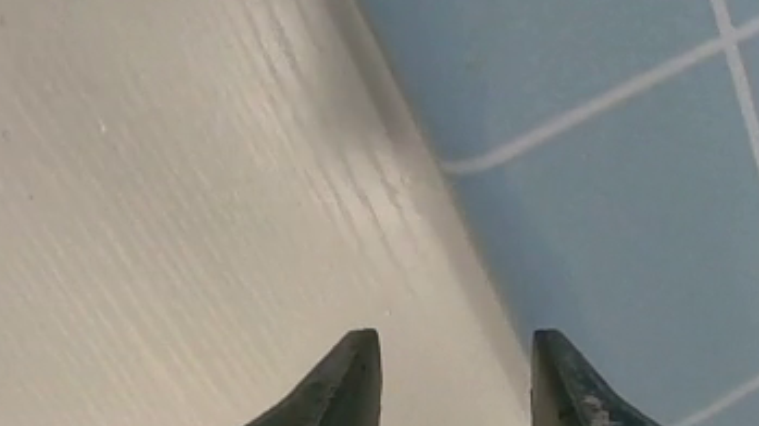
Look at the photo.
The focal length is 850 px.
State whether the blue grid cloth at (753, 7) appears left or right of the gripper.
right
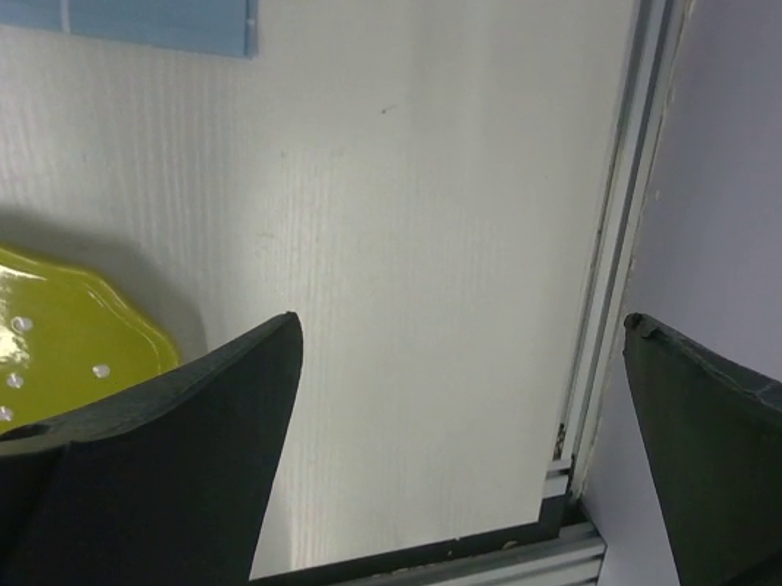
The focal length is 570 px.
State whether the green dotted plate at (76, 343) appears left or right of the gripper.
left
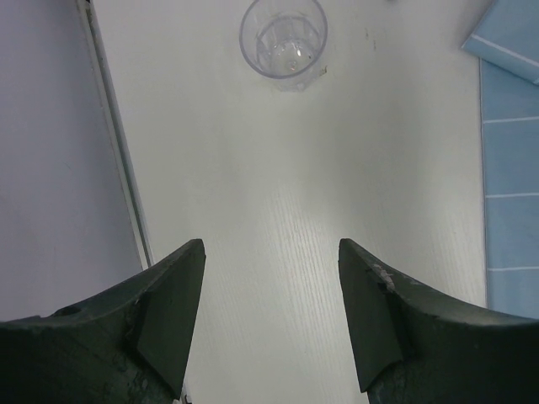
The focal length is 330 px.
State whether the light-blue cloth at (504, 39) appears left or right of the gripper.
right
